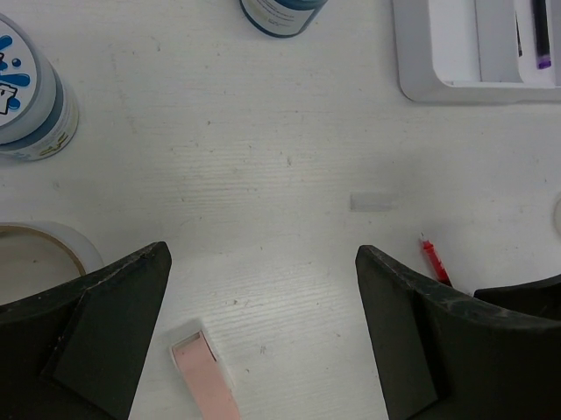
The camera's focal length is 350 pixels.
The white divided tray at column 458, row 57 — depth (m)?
0.325 metres.
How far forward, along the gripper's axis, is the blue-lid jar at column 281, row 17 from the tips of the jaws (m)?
0.184 metres.
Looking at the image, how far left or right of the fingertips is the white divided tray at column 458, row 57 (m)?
0.180 metres right.
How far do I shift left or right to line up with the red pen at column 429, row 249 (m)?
0.146 metres right.
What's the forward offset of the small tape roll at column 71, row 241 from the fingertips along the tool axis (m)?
0.034 metres.
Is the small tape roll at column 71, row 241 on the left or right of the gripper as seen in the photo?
Left.
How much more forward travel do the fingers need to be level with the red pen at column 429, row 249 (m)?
0.090 metres.
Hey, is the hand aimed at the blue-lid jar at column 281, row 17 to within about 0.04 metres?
Yes.
